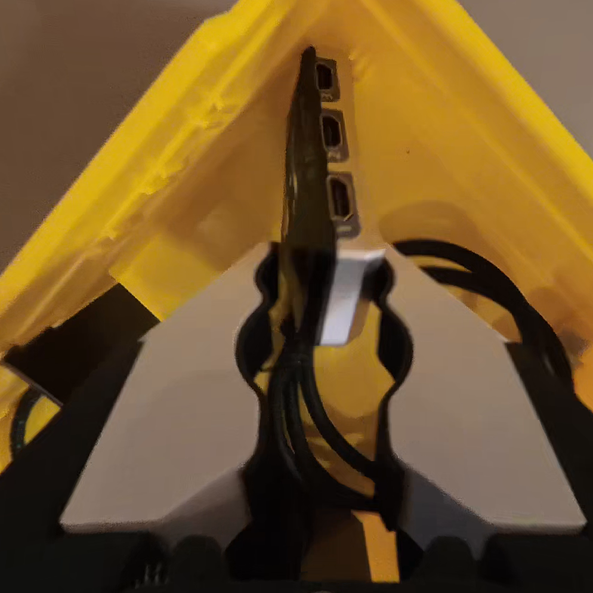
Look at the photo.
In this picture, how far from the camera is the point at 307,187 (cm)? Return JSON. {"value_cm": 13.2}
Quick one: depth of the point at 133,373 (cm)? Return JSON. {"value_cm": 9.0}
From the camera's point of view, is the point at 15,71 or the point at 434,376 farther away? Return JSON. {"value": "point at 15,71"}
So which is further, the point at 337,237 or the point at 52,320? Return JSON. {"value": "point at 52,320"}
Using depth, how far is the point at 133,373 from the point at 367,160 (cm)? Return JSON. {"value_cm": 14.0}
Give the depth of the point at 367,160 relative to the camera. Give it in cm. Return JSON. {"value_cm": 19.6}
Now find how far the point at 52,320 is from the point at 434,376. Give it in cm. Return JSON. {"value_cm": 13.2}
